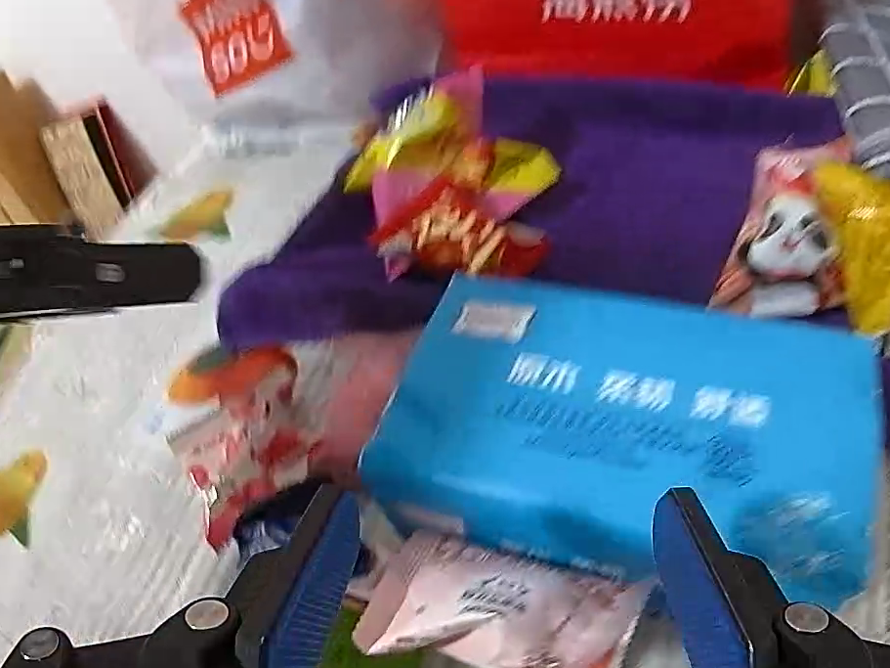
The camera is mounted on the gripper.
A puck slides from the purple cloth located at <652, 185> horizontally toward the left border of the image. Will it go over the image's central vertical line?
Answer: yes
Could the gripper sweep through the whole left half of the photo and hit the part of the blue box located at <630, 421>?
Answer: no
